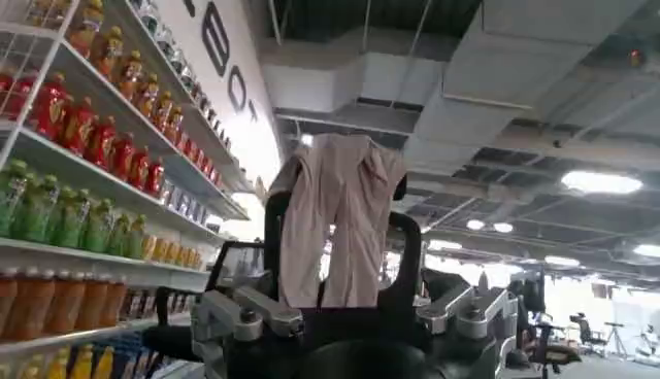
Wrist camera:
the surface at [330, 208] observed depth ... 61.3 centimeters
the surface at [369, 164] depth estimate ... 63.6 centimeters
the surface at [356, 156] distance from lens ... 64.2 centimeters
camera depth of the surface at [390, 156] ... 64.7 centimeters
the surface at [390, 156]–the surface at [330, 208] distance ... 15.6 centimeters
